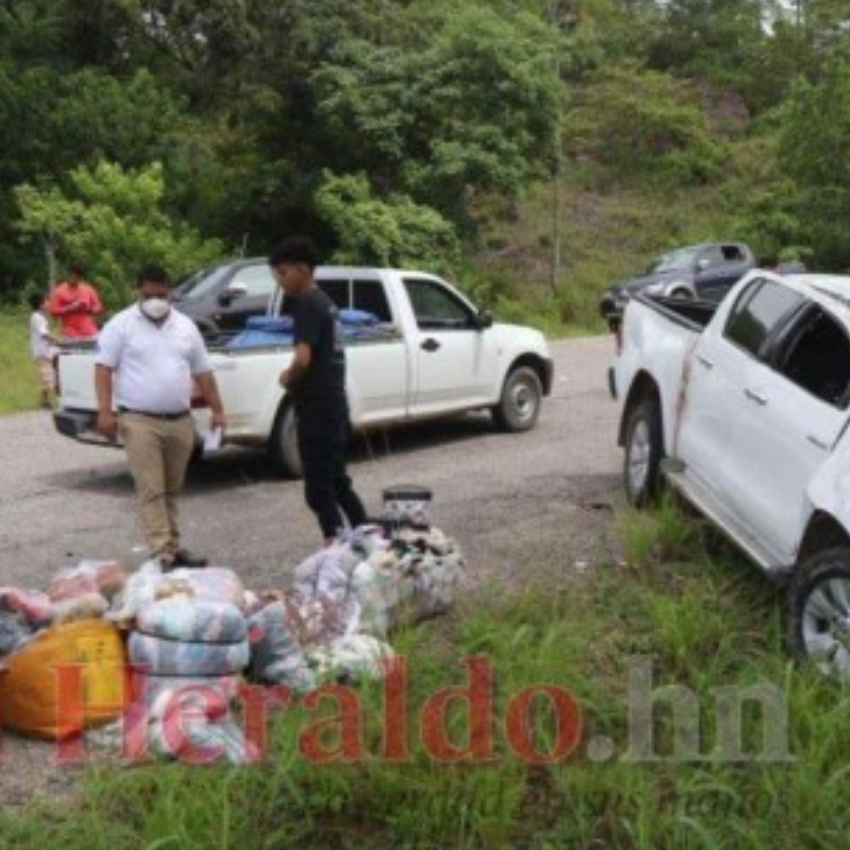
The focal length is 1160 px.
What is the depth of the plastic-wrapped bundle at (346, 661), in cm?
488.3
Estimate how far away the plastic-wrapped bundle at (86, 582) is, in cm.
515.6
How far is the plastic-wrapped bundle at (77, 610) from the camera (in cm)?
486.3
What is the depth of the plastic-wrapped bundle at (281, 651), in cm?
488.3
